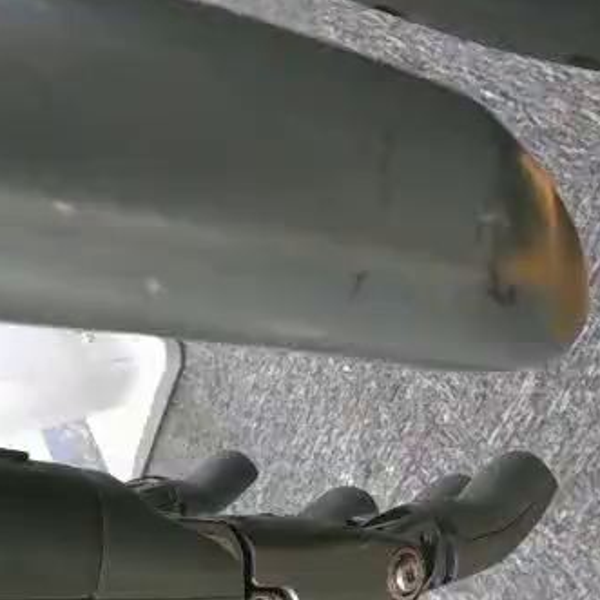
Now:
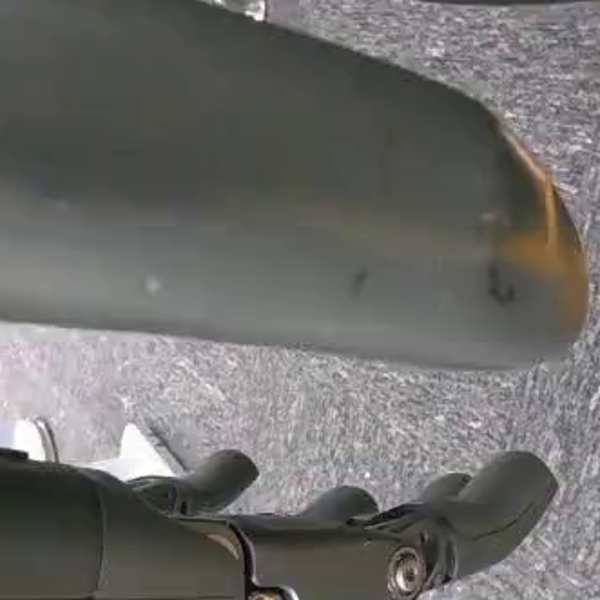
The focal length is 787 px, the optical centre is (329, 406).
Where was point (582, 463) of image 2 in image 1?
[553, 396]
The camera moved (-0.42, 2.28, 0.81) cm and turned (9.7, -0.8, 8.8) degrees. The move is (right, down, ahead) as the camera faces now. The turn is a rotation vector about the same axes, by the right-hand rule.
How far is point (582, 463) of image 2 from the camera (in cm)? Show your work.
In image 1: (553, 396)
Lens distortion: small
Corrected for the turn = (553, 396) rotated by (-9.7, 0.8, -8.8) degrees = (573, 494)
Parallax in y = 494 − 463 = 31 px
Pixels from centre = 494 − 406 = 88 px
Depth = (focal length × move down − pixels from centre × move ahead) / parallax = (787 × 2.28 − 88 × 0.81) / 31 = (1794.36 − 71.28) / 31 = 1723.08 / 31 = 55.6 cm
